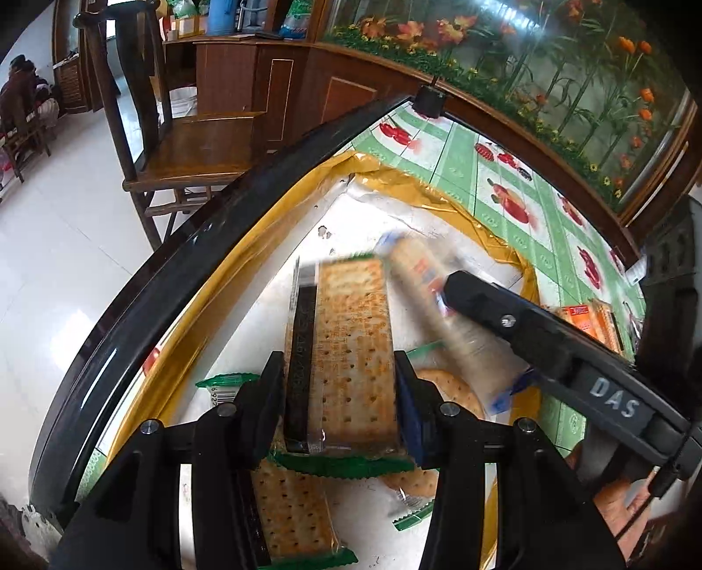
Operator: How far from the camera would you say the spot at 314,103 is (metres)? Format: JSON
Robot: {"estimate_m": 1.087}
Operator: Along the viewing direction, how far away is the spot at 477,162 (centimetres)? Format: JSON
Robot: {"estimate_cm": 35.3}
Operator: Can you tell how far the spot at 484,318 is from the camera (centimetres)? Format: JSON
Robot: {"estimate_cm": 9.9}
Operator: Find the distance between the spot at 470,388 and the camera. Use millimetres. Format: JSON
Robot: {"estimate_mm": 126}
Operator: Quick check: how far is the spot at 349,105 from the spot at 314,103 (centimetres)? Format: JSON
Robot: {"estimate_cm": 17.7}
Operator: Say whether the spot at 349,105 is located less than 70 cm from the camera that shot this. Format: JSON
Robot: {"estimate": false}
